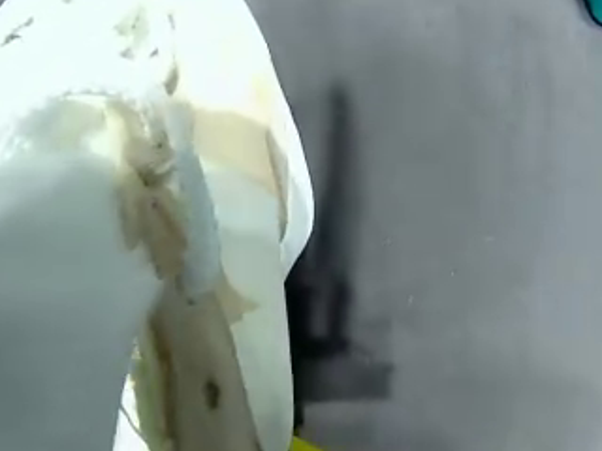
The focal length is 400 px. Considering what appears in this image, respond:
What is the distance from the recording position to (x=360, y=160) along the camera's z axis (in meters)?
0.159

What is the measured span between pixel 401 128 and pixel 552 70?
10.3 cm

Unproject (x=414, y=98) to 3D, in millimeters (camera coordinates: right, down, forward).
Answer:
(49, -56, 162)

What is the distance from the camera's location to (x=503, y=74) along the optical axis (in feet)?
0.550

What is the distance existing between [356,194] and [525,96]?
105mm

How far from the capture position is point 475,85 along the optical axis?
0.166 meters

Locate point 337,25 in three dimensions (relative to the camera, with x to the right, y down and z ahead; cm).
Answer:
(1.7, -8.9, 16.0)

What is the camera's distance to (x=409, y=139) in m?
0.161

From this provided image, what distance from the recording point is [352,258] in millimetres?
157

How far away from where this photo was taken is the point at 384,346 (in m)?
0.157

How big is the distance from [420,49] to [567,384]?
0.598 ft

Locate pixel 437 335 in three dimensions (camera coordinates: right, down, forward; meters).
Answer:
(0.059, 0.045, 0.159)

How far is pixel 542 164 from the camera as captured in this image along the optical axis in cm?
16.8

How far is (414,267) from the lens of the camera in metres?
0.159

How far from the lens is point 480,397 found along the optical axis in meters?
0.161

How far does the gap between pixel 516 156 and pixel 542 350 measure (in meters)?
0.094

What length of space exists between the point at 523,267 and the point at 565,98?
0.097 meters
